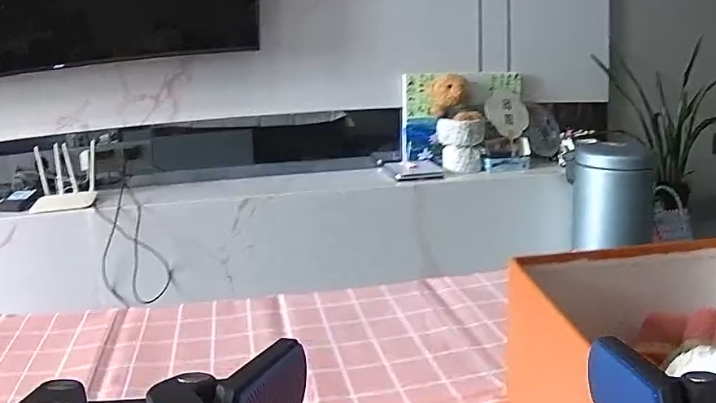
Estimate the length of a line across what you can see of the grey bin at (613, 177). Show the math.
Actual size ≈ 23.0 cm
Edges: (573, 196), (652, 191)
Size in the image = √((652 − 573)² + (196 − 191)²) = 79 px
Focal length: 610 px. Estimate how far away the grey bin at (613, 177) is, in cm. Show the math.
Depth = focal length × actual size ÷ size in the image = 610 × 23.0 ÷ 79 = 177.6 cm
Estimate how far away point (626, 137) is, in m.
2.17
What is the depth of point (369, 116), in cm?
187.8
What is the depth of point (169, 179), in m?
1.70
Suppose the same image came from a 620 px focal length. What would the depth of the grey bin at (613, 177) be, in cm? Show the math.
Depth = focal length × actual size ÷ size in the image = 620 × 23.0 ÷ 79 = 180.5 cm
